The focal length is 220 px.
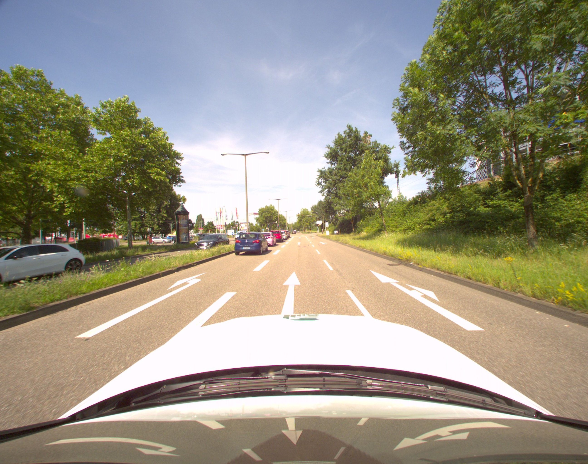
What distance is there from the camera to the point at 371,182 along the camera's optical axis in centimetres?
1990

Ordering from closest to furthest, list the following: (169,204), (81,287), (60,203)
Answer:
(81,287) < (60,203) < (169,204)

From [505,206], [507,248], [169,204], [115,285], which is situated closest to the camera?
[115,285]

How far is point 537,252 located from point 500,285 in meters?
4.45

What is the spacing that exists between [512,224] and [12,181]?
32.8 metres

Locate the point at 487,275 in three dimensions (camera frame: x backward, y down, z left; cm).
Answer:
(-549, 110, -472)

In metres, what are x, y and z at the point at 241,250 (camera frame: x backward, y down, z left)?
(-13.55, 1.21, 3.50)

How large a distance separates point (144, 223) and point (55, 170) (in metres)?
60.3

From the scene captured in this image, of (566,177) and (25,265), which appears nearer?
(25,265)

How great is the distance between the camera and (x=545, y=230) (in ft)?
32.7

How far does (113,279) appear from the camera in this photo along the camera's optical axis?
5.97 m

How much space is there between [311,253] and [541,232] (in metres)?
11.3

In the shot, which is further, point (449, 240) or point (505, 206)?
point (505, 206)

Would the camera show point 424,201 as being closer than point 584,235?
No

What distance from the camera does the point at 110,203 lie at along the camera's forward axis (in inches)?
878

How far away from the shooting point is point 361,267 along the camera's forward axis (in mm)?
8774

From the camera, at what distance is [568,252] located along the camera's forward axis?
7312 mm

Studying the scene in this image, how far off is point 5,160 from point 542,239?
835 inches

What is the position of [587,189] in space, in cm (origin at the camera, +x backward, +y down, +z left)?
(-1096, -202, -1444)

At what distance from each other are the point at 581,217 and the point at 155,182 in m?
24.6

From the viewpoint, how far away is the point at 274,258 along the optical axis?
12.3 meters

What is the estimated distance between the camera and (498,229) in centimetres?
1108

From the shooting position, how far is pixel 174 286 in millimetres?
6041
